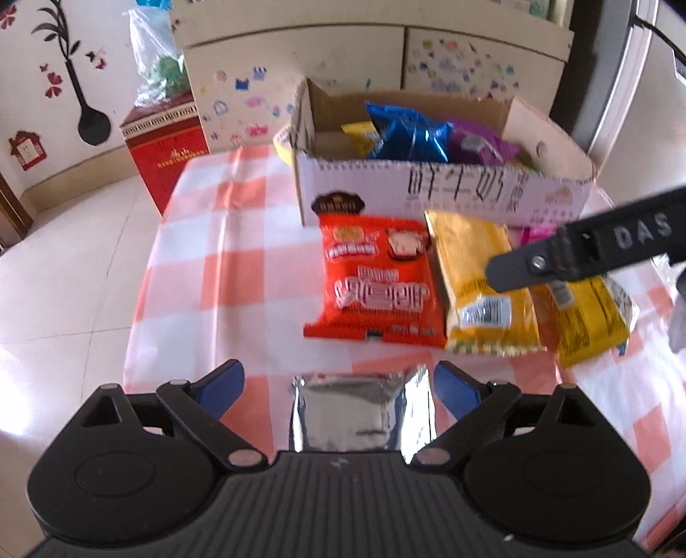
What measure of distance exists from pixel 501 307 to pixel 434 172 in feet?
0.372

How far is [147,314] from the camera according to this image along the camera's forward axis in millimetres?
227

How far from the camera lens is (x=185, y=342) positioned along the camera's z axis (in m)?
0.213

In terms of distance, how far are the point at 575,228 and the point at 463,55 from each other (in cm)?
37.3

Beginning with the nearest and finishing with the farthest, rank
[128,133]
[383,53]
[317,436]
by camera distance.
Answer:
[317,436] → [383,53] → [128,133]

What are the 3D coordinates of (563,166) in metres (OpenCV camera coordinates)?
(0.240, -0.130, 0.263)

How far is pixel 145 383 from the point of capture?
0.635ft

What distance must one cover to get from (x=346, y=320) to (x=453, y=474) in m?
0.143

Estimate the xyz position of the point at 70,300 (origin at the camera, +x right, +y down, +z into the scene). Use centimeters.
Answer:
(-66.1, 3.1, 57.8)

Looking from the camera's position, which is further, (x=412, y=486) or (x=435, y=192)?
(x=435, y=192)

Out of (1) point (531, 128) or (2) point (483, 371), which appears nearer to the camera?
(2) point (483, 371)

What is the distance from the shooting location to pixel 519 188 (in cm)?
23.1

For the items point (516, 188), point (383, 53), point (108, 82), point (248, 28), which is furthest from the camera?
point (108, 82)

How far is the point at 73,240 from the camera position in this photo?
0.697 metres

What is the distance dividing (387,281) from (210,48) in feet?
1.089

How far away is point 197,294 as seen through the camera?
0.237 m

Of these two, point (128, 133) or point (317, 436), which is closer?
point (317, 436)

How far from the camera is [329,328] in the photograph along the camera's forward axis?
197mm

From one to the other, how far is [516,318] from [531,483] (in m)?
0.147

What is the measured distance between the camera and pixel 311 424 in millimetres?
162

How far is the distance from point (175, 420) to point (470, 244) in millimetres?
207

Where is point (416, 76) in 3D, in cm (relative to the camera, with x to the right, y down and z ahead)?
(9.9, -27.0, 33.5)

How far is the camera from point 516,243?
0.854 ft
